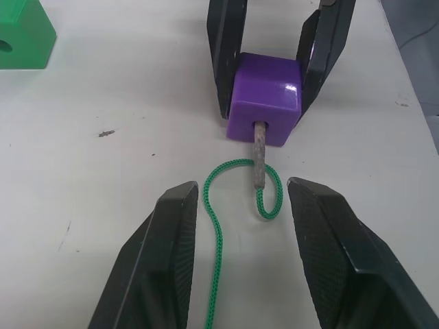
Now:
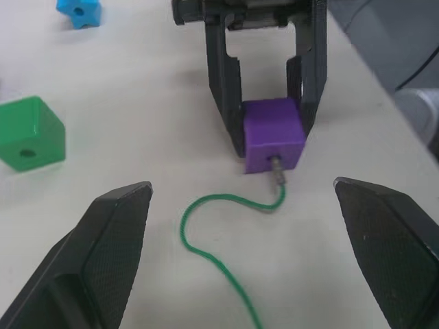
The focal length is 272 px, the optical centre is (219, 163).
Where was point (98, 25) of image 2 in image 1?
out of view
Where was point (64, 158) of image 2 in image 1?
[44, 66]
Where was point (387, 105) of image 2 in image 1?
[405, 107]
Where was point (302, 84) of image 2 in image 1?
[313, 44]
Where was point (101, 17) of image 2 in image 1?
out of view
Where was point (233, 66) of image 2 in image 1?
[238, 3]
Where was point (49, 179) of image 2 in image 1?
[21, 85]
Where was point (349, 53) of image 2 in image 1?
[382, 44]
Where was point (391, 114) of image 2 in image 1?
[406, 117]
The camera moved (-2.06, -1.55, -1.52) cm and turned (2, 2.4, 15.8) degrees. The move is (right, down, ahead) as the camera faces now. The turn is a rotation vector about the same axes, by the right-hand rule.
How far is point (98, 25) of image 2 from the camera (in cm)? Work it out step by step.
Match in image 1: out of view, so can't triangulate
Estimated depth ≈ 23.3 cm
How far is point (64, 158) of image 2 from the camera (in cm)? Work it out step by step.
Match in image 1: (44, 66)
Lens distortion: small
Corrected for the turn = (44, 66) rotated by (-2, -2.4, -15.8) degrees = (10, 127)
Shift in x = 10 − 64 = -54 px
Pixels from centre = 10 − 219 = -209 px
Depth = (focal length × move right − pixels from centre × move ahead) / shift = (272 × (-2.06) − (-209) × (-1.52)) / (-54) = (-560.32 − 317.68) / (-54) = -878 / (-54) = 16.3 cm
